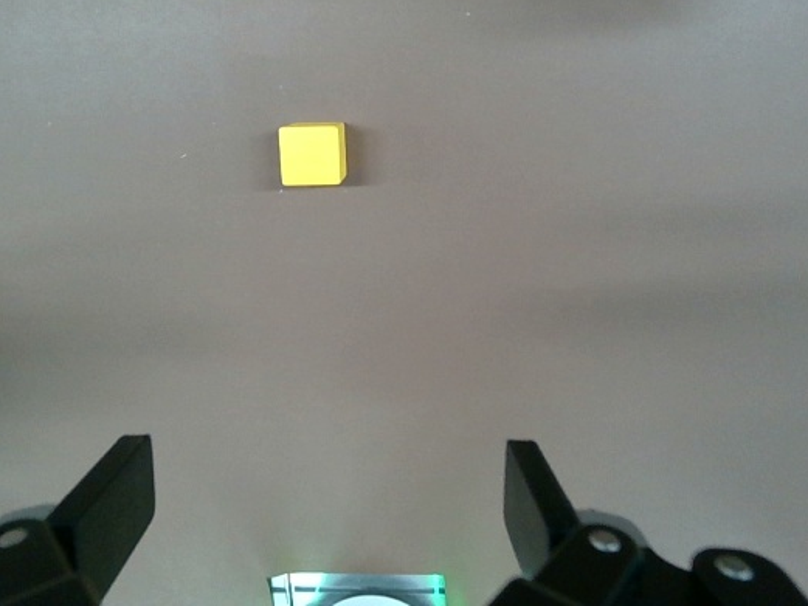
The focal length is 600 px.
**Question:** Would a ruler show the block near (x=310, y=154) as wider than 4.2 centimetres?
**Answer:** Yes

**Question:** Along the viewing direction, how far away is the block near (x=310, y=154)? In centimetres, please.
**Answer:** Depth: 49.8 centimetres.

